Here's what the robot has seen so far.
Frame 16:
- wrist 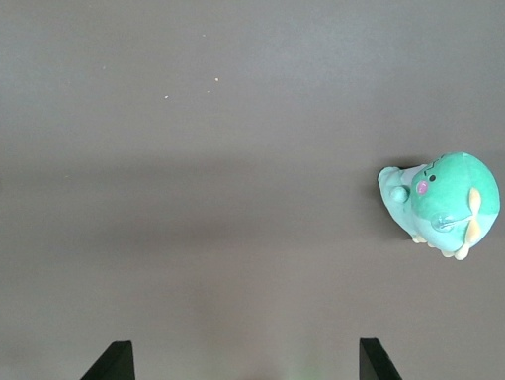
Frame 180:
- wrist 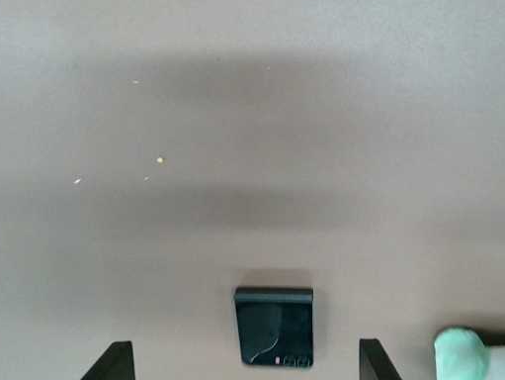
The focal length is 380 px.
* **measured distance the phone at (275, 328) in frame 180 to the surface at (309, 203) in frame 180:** 12.3 centimetres.
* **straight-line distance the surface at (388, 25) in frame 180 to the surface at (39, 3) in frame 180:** 25.6 centimetres.
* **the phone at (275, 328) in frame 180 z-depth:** 34.6 centimetres.
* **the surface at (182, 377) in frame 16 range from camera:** 70.3 centimetres.
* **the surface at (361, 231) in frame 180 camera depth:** 31.5 centimetres.
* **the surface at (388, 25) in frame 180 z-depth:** 26.2 centimetres.
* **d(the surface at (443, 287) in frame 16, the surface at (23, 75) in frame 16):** 75.5 centimetres.
